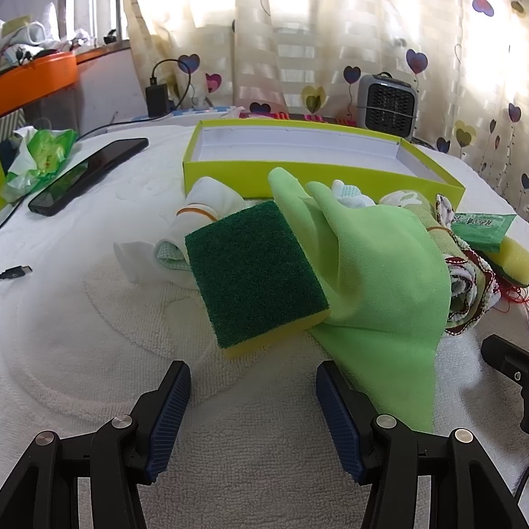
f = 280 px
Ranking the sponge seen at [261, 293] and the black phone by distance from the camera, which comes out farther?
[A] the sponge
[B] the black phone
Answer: B
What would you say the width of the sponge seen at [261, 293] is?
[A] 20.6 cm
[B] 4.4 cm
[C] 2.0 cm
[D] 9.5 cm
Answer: B
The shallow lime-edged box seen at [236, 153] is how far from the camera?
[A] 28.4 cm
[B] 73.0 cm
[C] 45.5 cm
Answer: A
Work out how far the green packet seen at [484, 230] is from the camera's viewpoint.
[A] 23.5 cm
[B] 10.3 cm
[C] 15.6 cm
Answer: C
